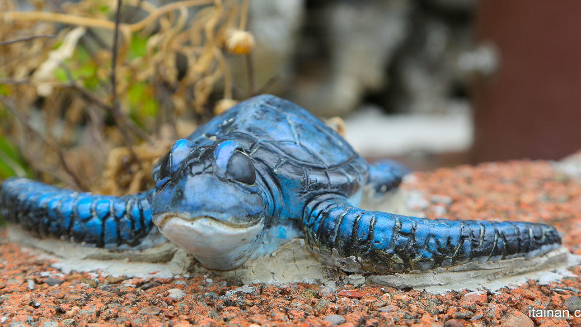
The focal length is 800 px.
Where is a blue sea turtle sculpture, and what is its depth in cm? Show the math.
Location: (271, 201)
Opposite edges: (7, 184), (555, 229)
Span in pixels = √((555 − 7)² + (229 − 184)²) = 550 px
Real span ≈ 17.0 cm
Depth = focal length × real span ÷ span in pixels = 800 × 17.0 ÷ 550 = 24.7 cm
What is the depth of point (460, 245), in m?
0.24
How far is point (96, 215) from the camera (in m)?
0.27
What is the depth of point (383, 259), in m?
0.24
